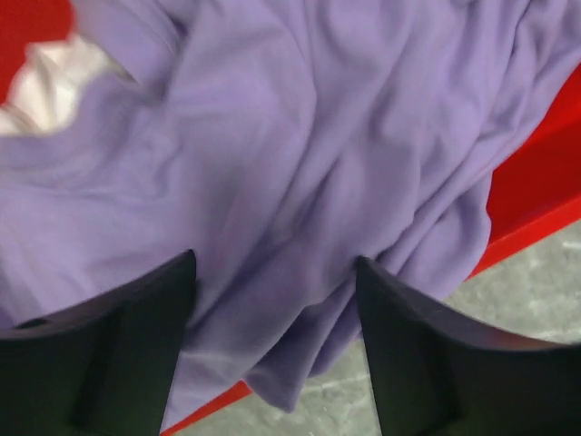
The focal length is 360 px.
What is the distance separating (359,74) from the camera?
142 millimetres

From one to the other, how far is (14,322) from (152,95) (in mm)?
155

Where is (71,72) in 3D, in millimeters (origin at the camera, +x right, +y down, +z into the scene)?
(-109, -74, 176)

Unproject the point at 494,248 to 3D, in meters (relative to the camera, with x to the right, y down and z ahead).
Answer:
(0.103, 0.014, 0.176)

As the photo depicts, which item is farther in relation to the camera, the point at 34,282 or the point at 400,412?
the point at 34,282

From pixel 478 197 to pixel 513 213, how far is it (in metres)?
0.023

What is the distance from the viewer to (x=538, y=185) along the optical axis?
19.4 cm

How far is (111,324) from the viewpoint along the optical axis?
0.081m

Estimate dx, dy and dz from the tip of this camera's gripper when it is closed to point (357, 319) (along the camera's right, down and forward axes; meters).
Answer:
(0.035, 0.024, 0.001)

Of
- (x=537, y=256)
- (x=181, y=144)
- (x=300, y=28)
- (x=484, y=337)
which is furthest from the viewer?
(x=537, y=256)

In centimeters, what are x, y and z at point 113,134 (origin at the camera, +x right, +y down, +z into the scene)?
(-8.3, -4.0, 16.5)

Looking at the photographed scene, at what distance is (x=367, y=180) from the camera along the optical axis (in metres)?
0.149

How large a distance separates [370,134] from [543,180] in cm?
11.8

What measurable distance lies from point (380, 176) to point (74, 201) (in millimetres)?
150

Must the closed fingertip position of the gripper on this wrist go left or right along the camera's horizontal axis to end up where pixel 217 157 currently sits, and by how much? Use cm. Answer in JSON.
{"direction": "left", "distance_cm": 2.5}

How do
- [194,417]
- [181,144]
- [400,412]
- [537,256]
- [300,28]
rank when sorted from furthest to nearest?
[537,256], [194,417], [181,144], [300,28], [400,412]

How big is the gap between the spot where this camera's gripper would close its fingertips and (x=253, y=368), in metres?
0.046

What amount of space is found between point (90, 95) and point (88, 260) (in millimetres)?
82

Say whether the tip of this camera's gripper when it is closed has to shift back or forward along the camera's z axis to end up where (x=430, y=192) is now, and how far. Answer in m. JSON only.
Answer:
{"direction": "forward", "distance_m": 0.022}

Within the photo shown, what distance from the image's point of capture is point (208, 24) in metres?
0.132

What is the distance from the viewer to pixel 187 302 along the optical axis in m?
0.138

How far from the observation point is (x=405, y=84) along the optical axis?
149 millimetres

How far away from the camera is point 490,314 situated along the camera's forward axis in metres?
0.280

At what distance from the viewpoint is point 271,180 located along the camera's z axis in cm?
14.0

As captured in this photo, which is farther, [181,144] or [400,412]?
[181,144]

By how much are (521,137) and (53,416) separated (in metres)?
0.240

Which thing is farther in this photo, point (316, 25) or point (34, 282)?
point (34, 282)
